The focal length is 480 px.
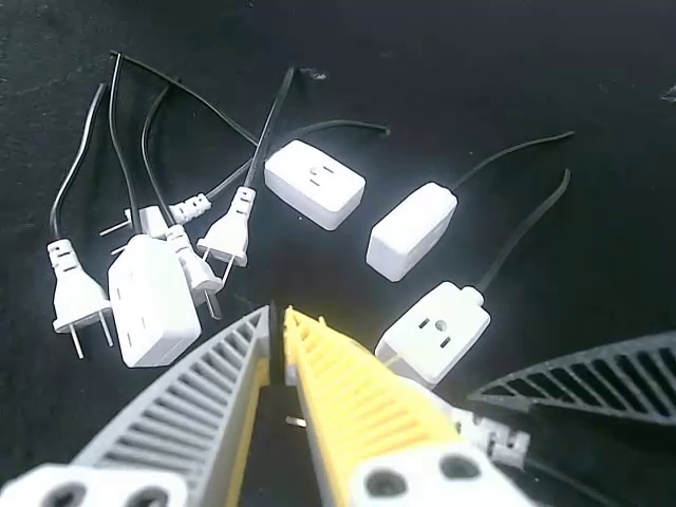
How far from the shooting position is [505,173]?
288 mm

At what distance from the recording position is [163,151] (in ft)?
0.87

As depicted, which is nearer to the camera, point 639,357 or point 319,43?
point 639,357

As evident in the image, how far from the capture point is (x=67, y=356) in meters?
0.20

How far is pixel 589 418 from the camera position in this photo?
0.320 ft

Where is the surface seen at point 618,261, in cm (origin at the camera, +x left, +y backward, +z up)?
(-15.9, -26.3, -0.8)

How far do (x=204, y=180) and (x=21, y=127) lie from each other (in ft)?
0.34

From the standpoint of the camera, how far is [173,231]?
0.22 m

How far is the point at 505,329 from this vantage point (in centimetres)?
23.1

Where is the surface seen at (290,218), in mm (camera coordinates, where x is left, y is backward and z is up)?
(18, -251, 15)

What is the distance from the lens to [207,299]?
0.20 m

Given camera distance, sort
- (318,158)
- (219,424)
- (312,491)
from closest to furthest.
1. (219,424)
2. (312,491)
3. (318,158)

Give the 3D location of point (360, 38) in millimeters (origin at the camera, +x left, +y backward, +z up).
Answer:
(-25, -342, 148)

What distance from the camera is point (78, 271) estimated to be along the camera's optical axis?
0.20 meters

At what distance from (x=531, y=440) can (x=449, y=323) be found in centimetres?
10.3

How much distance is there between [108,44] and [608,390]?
32.6 centimetres

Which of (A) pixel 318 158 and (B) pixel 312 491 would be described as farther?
(A) pixel 318 158

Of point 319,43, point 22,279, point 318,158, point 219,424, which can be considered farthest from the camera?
point 319,43

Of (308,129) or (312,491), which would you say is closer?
(312,491)

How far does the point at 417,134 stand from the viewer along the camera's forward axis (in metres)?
0.30

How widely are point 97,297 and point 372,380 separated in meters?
0.15

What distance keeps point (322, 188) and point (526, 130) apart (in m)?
0.15

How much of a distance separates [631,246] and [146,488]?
0.28 m
